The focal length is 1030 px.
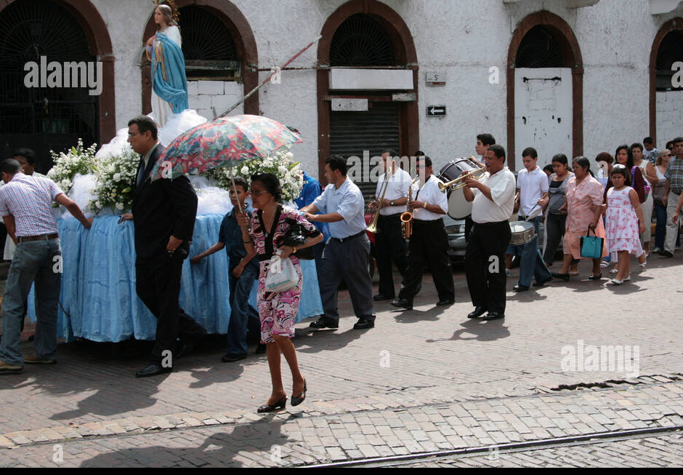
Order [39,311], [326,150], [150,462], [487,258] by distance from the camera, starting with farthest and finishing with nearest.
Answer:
[326,150] > [487,258] > [39,311] > [150,462]

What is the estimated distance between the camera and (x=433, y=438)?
21.3 feet

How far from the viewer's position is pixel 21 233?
8.86 metres

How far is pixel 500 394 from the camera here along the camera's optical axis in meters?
7.61

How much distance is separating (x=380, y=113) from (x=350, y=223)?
8.21 m

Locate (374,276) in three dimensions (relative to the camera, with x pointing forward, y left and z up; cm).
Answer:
(1482, -48, -57)

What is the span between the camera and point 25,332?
10908mm

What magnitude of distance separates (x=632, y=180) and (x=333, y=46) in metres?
5.88

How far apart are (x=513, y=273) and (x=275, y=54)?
17.8 ft

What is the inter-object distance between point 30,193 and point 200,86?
753cm

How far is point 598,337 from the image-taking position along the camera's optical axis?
977cm

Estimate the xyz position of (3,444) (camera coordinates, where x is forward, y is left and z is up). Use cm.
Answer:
(658, 211, -129)

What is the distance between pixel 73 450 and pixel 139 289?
7.59ft

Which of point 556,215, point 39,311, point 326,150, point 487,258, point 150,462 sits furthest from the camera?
point 326,150

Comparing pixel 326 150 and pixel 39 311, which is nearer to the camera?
pixel 39 311

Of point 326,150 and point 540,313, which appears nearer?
point 540,313

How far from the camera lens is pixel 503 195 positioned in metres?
10.6

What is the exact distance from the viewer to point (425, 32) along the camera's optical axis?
18654 mm

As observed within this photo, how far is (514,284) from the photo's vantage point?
1381 cm

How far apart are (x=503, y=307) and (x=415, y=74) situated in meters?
8.53

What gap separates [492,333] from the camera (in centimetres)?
1007

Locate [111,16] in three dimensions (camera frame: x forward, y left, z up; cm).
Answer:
(1513, 337, 324)
